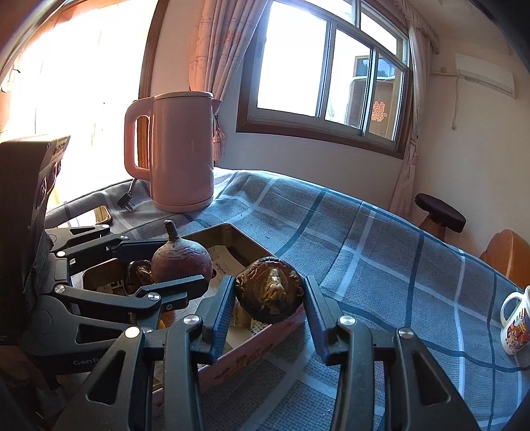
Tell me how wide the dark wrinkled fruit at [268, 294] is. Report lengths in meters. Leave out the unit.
0.037
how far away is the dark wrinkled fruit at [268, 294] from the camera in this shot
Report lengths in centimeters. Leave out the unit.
10.2
